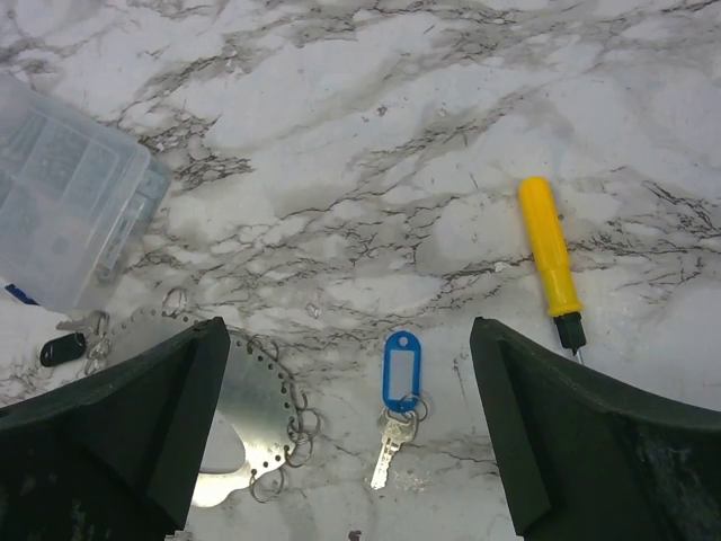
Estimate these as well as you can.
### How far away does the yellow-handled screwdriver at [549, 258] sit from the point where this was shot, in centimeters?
Approximately 24.4 cm

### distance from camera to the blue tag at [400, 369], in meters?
Approximately 0.271 m

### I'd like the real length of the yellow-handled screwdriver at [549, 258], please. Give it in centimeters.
Approximately 10.3 cm

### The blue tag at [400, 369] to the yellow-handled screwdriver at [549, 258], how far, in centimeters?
Approximately 10.8 cm

